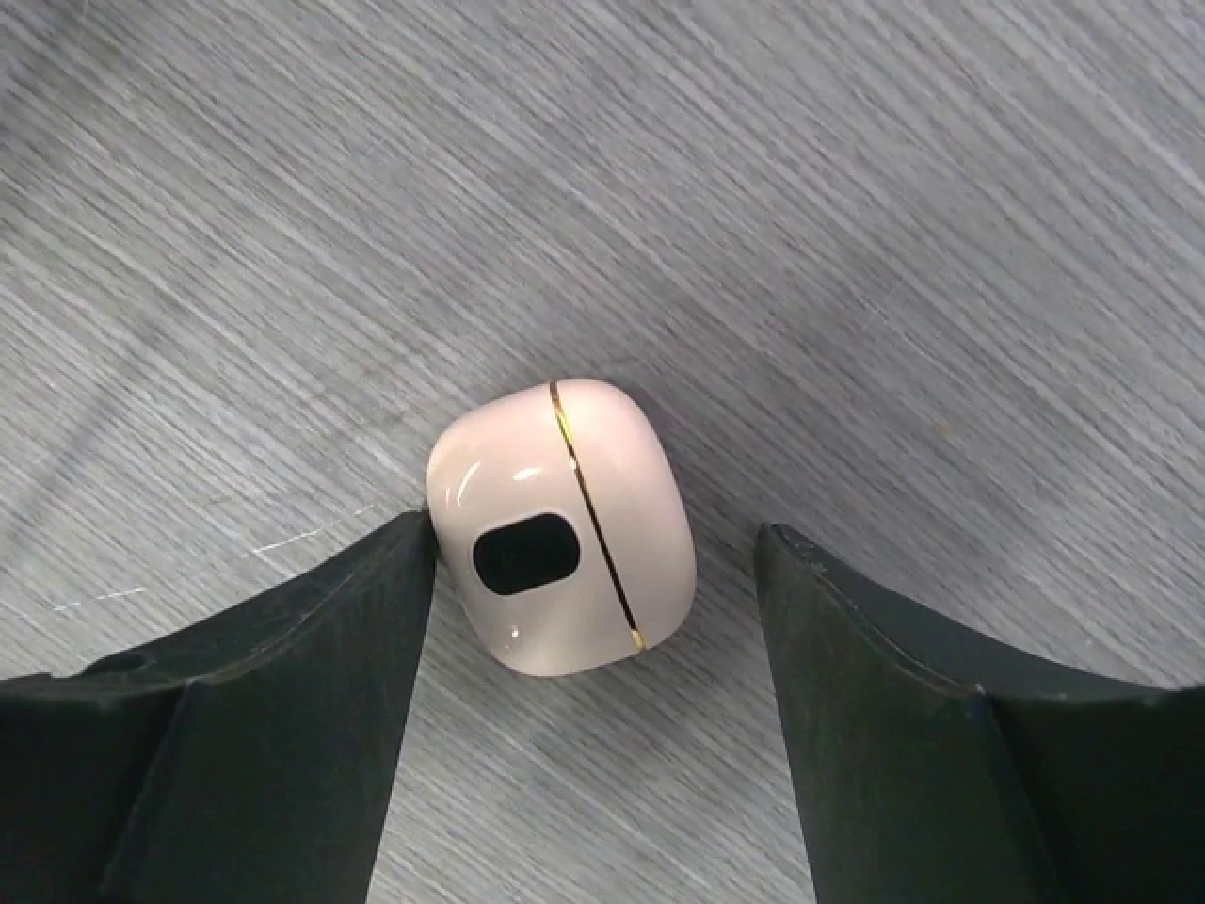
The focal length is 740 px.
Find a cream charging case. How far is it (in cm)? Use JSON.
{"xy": [558, 513], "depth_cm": 13.4}
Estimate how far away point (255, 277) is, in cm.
14.8
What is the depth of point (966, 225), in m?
0.149
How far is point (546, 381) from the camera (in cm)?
15.1
